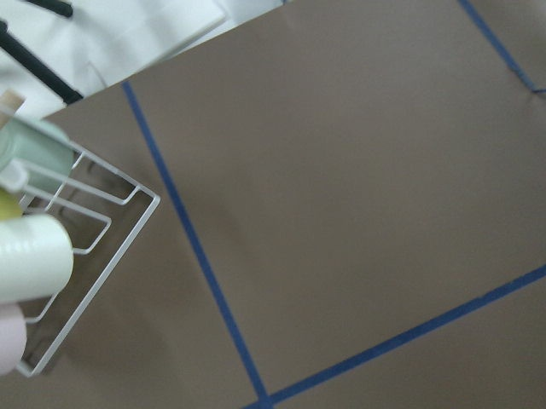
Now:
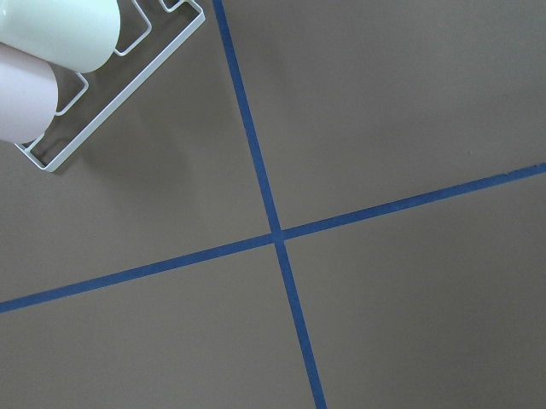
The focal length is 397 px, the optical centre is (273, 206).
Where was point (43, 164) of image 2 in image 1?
[31, 367]
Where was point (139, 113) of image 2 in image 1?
[113, 301]
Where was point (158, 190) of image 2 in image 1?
[141, 375]
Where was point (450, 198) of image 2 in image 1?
[429, 332]
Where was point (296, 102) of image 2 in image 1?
[259, 262]
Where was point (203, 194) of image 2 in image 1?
[185, 372]
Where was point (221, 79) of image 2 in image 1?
[185, 252]
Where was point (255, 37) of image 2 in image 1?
[210, 206]
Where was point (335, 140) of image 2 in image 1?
[304, 292]
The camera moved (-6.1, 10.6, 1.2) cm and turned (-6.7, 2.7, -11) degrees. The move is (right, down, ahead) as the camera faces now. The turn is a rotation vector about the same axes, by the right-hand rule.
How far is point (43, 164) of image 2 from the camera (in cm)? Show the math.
Same point in image 1: (31, 367)
Lens distortion: small
Without the rotation = (31, 367) rotated by (6.7, -2.7, 11) degrees = (-9, 270)
Shift in y = 270 - 164 = 106 px
Pixels from centre = 270 - 206 = 64 px
Depth = (focal length × move down - pixels from centre × move ahead) / shift = (397 × 10.6 - 64 × 1.2) / 106 = (4208.2 - 76.8) / 106 = 4131.4 / 106 = 39.0 cm
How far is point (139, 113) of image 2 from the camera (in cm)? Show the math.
Same point in image 1: (113, 301)
Lens distortion: small
Without the rotation = (113, 301) rotated by (6.7, -2.7, 11) degrees = (83, 221)
Shift in y = 221 - 113 = 108 px
Pixels from centre = 221 - 206 = 15 px
Depth = (focal length × move down - pixels from centre × move ahead) / shift = (397 × 10.6 - 15 × 1.2) / 108 = (4208.2 - 18) / 108 = 4190.2 / 108 = 38.8 cm
